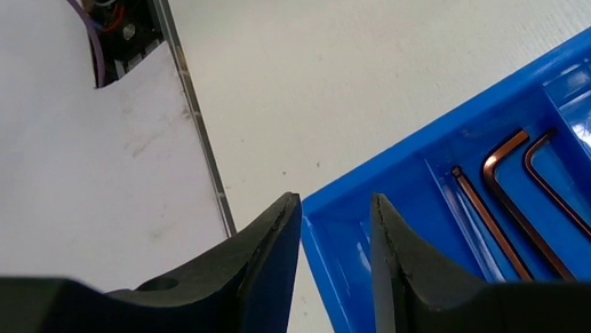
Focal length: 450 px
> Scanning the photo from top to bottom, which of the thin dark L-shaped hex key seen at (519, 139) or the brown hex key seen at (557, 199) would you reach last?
The brown hex key.
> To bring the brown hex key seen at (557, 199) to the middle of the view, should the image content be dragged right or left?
Left.
